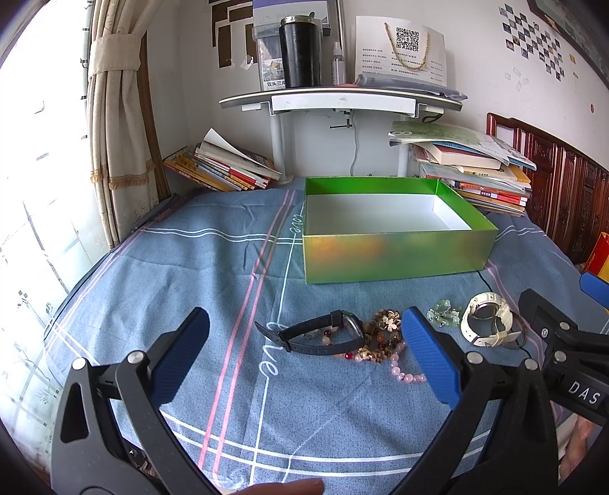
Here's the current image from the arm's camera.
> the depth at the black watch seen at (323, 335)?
23.2 centimetres
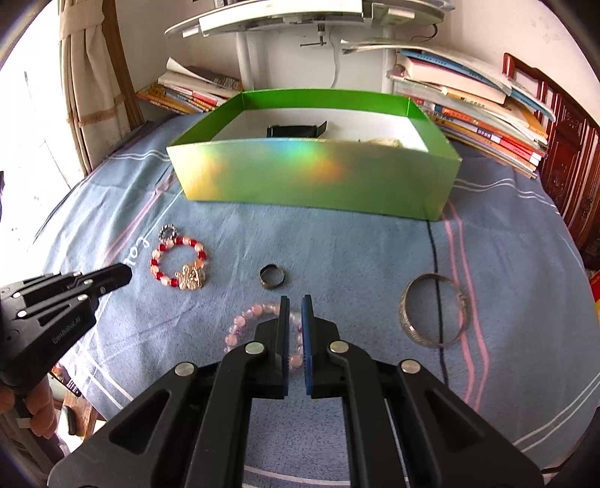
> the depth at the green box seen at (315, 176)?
19.4 centimetres
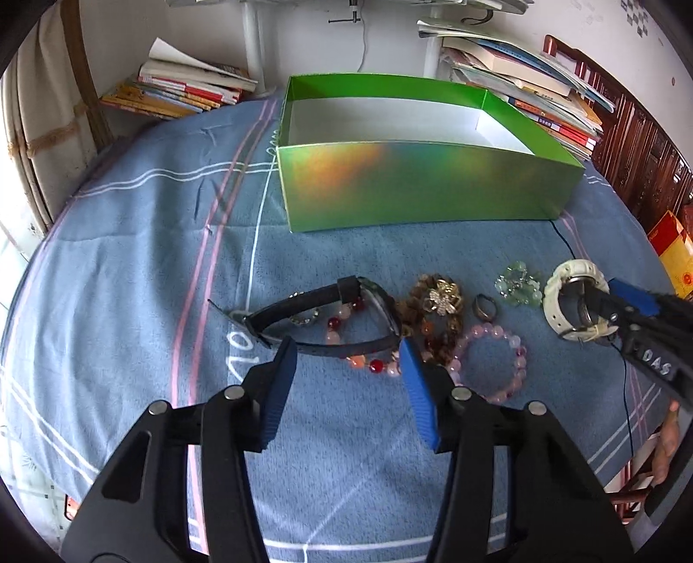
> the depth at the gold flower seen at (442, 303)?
15.2 centimetres
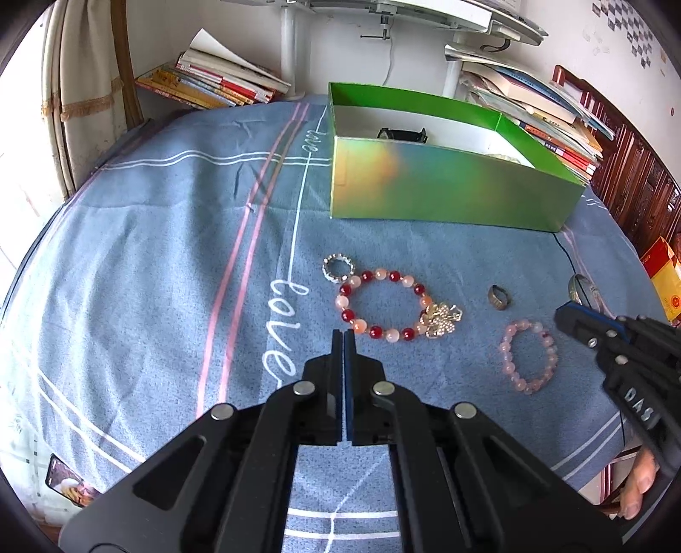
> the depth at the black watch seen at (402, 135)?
29.4 centimetres
